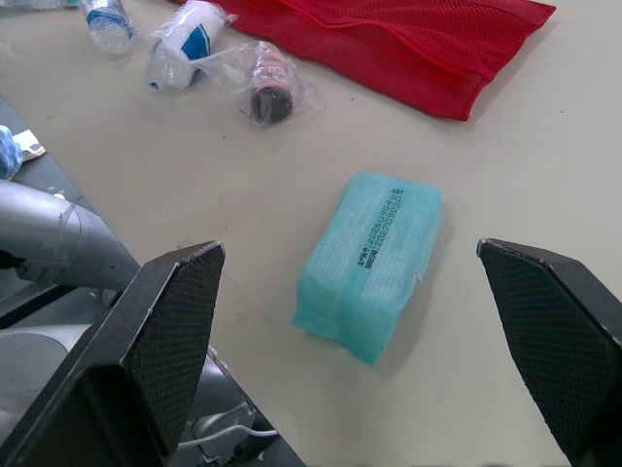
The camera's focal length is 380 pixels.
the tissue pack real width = 4.6 cm
